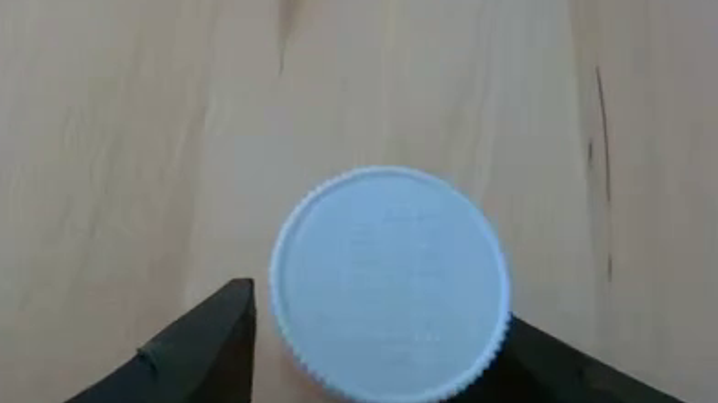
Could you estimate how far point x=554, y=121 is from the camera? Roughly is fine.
Approx. 0.15 meters.
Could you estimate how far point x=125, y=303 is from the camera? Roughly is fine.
Approx. 0.13 meters.
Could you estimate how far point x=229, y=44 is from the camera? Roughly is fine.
Approx. 0.15 meters.
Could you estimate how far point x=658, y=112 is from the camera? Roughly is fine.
Approx. 0.16 meters.
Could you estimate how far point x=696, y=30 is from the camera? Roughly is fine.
Approx. 0.17 meters.
